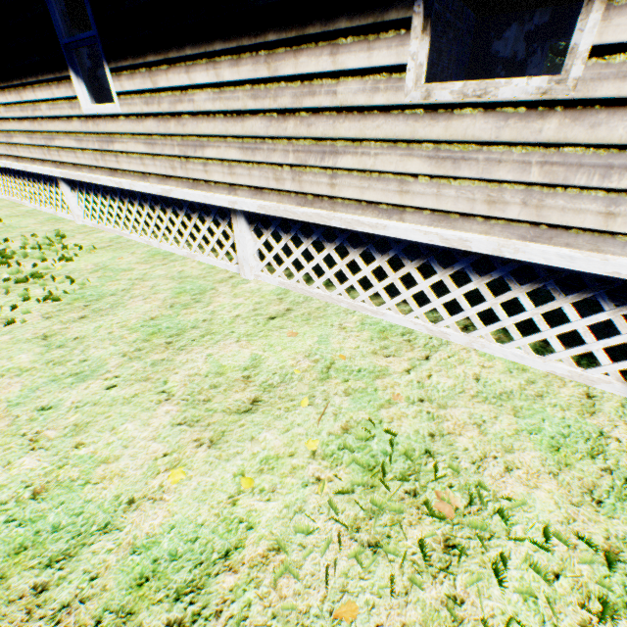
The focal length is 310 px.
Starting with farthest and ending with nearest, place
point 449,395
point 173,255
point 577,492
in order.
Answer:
point 173,255, point 449,395, point 577,492

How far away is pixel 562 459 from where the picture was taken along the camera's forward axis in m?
2.02

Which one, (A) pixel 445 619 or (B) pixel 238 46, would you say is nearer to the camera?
(A) pixel 445 619

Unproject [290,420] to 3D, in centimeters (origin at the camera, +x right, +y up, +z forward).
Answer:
(-17, -79, 231)

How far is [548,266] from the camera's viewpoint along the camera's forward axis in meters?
2.35

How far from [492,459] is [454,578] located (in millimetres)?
775

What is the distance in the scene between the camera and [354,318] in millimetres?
3449

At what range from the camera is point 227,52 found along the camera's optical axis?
2.97 meters

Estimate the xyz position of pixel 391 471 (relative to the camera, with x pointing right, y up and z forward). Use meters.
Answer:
(0.49, -0.99, 1.97)

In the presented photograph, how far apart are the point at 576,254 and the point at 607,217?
0.27 m

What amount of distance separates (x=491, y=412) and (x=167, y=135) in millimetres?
4648

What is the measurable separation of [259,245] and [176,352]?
5.65 ft

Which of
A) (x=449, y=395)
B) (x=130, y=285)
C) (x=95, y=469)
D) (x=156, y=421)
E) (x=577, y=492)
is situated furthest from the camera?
(x=130, y=285)

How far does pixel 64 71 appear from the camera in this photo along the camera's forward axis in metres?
4.57

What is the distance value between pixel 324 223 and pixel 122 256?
382 centimetres

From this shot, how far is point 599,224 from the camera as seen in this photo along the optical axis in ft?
6.68

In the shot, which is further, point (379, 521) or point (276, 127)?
point (276, 127)

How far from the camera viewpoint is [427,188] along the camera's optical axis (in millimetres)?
2520

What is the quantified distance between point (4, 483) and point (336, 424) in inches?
83.4

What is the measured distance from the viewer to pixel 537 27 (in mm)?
8461

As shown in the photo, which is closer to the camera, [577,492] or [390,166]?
[577,492]

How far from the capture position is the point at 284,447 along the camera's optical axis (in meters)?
2.12

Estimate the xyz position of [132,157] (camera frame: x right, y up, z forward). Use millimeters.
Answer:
(-2633, 2276, 4566)
